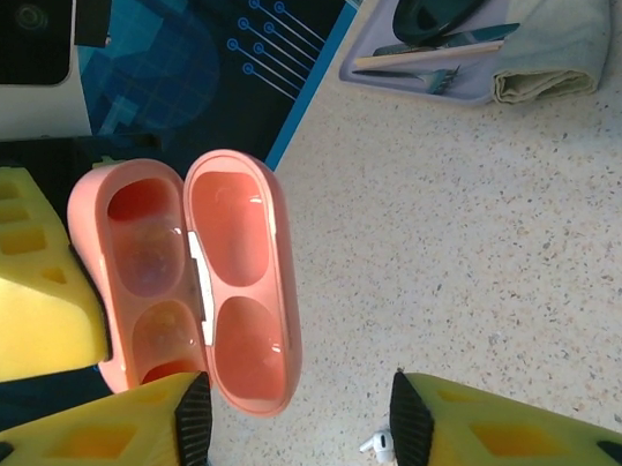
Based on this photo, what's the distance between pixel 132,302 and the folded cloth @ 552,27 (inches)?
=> 14.4
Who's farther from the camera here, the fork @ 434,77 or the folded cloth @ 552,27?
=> fork
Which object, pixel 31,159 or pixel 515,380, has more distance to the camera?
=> pixel 515,380
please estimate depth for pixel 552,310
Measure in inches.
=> 11.2
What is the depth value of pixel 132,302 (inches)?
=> 3.7
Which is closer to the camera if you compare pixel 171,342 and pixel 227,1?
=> pixel 171,342
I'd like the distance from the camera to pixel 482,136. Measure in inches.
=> 15.2
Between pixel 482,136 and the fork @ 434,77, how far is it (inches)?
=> 4.0
